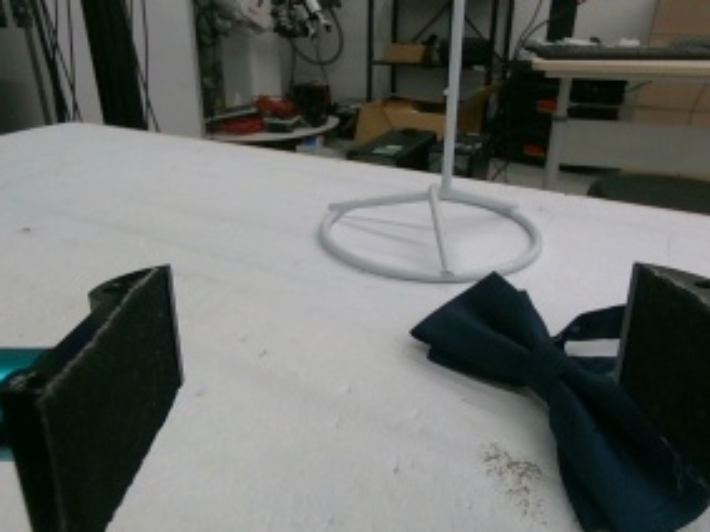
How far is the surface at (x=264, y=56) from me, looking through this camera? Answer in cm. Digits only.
292.4
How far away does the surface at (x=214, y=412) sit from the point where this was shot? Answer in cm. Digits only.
19.6
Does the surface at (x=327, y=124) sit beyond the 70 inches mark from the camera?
yes
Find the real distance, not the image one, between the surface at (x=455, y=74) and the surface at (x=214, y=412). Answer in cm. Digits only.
21.7
